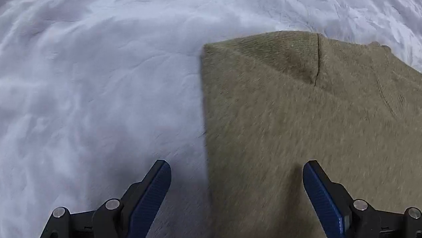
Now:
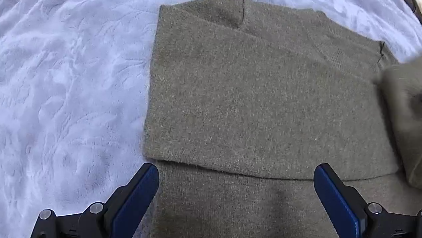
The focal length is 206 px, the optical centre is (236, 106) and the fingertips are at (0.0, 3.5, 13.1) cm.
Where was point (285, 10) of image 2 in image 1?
[360, 52]
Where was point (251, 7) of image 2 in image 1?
[328, 53]
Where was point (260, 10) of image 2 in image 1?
[336, 55]
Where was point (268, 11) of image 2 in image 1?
[343, 54]
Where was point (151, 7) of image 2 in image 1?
[185, 45]
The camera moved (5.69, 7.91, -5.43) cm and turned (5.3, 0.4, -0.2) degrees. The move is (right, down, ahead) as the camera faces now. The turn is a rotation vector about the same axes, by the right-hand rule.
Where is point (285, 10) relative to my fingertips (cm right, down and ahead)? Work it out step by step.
In image 1: (360, 52)
Lens distortion: too large to triangulate
Depth ≈ 22.7 cm
Right of the camera ≈ 6.1 cm
Down from the camera ≈ -11.7 cm
From the fingertips = (right, down, depth) − fingertips = (6.1, -11.7, 22.7) − (0.0, 3.5, 13.1) = (6.1, -15.2, 9.6) cm
Is that point where the fingertips would close? no
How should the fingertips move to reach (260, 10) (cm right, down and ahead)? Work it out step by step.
In image 1: (336, 55)
Lens distortion: too large to triangulate
Depth ≈ 21.5 cm
Right of the camera ≈ 2.7 cm
Down from the camera ≈ -10.9 cm
From the fingertips = (right, down, depth) − fingertips = (2.7, -10.9, 21.5) − (0.0, 3.5, 13.1) = (2.7, -14.4, 8.4) cm
Is that point where the fingertips would close? no
